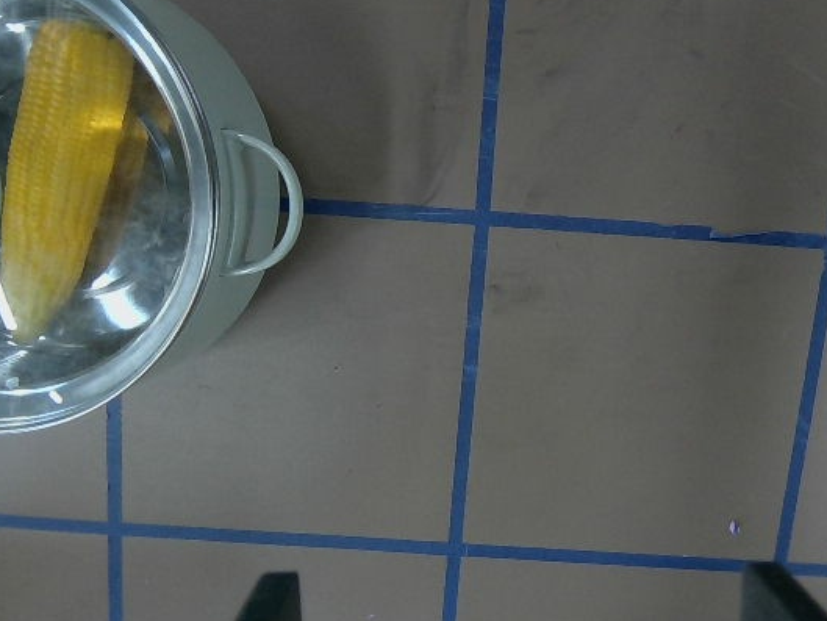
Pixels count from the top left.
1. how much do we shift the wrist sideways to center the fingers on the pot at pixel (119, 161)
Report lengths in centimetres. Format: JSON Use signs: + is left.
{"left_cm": 20.7}
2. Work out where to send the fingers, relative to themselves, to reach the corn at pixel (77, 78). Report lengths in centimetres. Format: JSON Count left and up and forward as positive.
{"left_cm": 21.2, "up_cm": 16.0, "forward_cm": 23.0}
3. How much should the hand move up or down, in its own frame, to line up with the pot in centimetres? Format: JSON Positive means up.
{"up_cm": 12.1}
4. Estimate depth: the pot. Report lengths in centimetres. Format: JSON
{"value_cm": 41.0}
